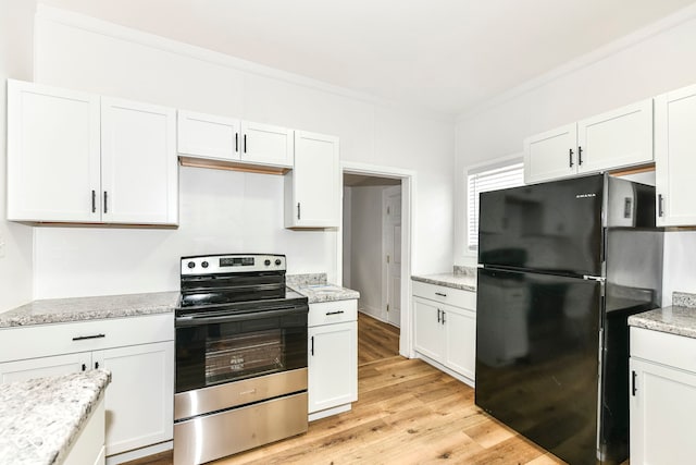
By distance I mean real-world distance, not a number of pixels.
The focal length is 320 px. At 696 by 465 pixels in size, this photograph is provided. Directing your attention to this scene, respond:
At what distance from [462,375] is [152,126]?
3165 millimetres

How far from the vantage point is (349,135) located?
10.3ft

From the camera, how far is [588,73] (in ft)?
8.39

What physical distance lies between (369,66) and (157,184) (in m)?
1.91

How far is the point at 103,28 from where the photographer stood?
220 centimetres

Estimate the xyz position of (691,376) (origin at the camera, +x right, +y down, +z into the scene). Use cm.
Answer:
(163, 68, 151)

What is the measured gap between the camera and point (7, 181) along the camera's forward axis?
1781mm

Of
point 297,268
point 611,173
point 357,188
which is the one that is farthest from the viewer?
point 357,188

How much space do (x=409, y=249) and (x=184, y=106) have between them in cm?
251

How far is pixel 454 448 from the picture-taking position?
206 centimetres

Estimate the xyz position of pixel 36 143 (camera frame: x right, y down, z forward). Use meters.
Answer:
(-1.77, -0.51, 1.81)

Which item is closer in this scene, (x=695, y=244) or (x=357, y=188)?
(x=695, y=244)

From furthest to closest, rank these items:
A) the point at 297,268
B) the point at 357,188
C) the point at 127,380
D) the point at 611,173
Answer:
the point at 357,188 > the point at 297,268 > the point at 611,173 > the point at 127,380

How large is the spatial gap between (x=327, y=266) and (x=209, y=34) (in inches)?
80.7

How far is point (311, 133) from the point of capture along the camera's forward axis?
8.29ft

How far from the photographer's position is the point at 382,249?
203 inches

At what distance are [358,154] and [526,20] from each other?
1.64m

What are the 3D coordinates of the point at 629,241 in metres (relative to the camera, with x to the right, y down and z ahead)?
(1.60, 0.05, 1.82)

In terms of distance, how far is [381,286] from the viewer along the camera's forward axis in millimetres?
5148

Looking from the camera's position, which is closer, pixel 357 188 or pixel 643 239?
pixel 643 239

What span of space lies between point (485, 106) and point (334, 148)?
1.86 metres

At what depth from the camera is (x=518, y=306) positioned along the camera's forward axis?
2.15 meters

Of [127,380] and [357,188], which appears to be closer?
[127,380]
